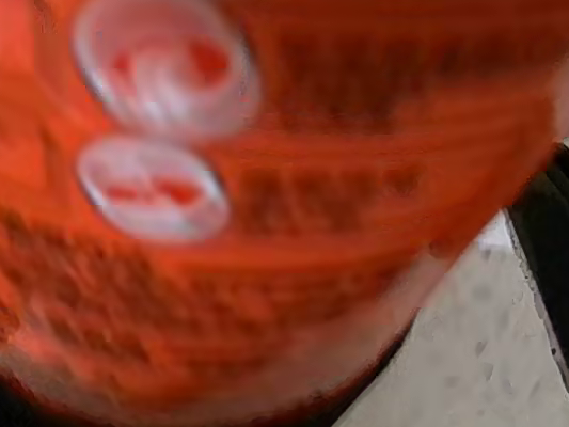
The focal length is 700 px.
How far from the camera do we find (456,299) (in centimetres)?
19.2

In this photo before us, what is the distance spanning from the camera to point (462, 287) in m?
0.194

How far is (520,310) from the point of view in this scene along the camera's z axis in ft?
0.638

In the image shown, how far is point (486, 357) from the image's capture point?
0.186 metres

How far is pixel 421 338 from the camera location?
0.605 feet

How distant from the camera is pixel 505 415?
7.06 inches

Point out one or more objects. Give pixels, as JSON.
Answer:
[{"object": "orange bottle", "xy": [171, 114]}]
